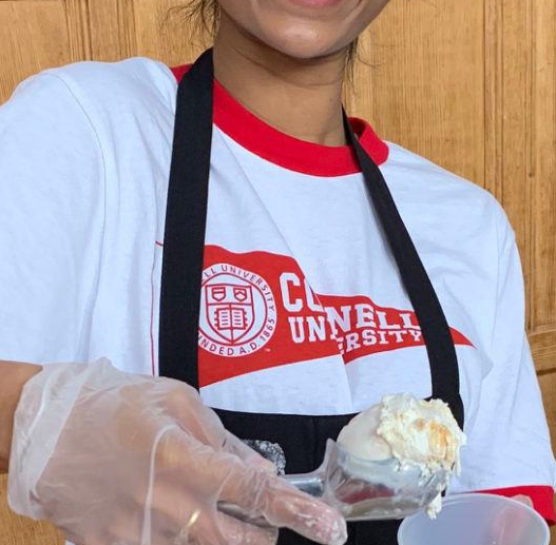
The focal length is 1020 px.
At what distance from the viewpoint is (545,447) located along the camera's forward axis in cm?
121

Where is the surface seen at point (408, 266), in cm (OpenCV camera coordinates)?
(14, -1, 110)

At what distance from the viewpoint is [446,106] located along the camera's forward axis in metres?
1.96

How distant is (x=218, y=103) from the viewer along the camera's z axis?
3.63 ft

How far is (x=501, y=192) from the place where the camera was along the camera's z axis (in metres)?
2.04

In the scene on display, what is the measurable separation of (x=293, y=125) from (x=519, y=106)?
39.6 inches

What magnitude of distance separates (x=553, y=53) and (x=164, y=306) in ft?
4.43

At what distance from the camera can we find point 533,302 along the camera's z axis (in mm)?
2139

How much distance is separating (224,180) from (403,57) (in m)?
0.95

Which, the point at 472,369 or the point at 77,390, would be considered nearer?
the point at 77,390

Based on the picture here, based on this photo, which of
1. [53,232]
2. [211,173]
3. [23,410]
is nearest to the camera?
[23,410]

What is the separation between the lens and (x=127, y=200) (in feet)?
3.17

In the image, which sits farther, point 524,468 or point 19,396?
point 524,468

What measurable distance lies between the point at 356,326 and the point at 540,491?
0.31 metres

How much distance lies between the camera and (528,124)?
2.03 m

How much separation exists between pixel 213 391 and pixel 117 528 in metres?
0.36

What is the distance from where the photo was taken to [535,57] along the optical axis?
2.01 m

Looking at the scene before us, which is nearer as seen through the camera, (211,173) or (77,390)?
(77,390)

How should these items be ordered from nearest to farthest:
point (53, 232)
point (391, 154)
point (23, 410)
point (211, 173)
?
1. point (23, 410)
2. point (53, 232)
3. point (211, 173)
4. point (391, 154)

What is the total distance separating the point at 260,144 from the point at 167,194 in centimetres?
15

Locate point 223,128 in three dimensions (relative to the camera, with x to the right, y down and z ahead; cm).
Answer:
(-6, -16, 109)

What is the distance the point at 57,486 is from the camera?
25.0 inches

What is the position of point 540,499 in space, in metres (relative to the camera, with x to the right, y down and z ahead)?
(0.29, 0.25, 1.17)
